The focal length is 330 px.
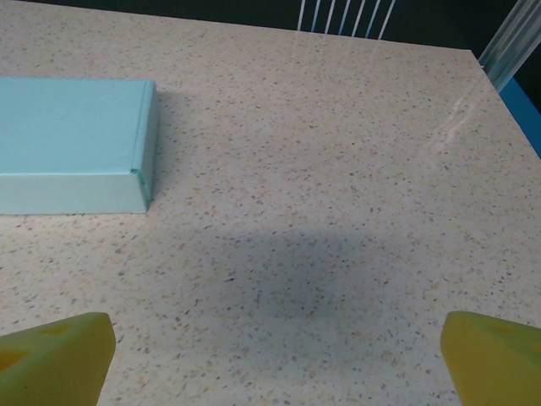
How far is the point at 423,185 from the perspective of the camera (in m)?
0.302

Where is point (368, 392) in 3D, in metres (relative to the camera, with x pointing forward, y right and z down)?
(0.200, 0.059, 0.113)

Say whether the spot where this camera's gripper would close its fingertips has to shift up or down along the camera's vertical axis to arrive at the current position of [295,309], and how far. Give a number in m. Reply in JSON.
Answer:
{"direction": "down", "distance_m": 0.035}

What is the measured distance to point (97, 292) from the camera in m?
0.214

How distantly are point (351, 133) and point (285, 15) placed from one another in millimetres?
202

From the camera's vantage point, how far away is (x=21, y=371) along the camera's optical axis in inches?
2.47

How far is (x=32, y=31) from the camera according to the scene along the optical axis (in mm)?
365

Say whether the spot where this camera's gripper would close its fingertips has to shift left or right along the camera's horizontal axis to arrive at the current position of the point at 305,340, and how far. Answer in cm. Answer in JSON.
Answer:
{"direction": "right", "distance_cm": 2.0}

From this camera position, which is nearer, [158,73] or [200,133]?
[200,133]

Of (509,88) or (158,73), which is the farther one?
(509,88)

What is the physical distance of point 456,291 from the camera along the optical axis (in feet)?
0.803

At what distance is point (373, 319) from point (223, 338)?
102 millimetres

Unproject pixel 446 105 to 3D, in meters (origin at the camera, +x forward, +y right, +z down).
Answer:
(0.376, 0.201, -0.116)

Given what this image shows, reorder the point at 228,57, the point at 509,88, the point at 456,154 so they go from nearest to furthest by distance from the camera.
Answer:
the point at 456,154
the point at 228,57
the point at 509,88

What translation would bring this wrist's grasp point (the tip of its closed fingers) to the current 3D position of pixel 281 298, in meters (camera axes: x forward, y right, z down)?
(0.134, 0.006, 0.028)

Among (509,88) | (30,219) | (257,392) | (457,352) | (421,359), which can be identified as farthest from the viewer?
(509,88)

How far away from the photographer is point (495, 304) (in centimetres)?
24.3

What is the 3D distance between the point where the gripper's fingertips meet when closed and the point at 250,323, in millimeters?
130

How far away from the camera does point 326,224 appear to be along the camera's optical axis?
265 mm

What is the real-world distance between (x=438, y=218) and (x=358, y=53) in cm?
24.7

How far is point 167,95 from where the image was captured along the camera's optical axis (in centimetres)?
33.1

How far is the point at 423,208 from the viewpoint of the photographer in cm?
28.6

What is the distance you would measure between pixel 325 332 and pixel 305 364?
2.4 cm

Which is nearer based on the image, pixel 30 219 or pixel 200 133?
pixel 30 219

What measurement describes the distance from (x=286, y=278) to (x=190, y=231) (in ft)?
0.261

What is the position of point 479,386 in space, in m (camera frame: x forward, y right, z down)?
(0.078, 0.049, 0.043)

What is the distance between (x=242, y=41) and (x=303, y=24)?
0.293ft
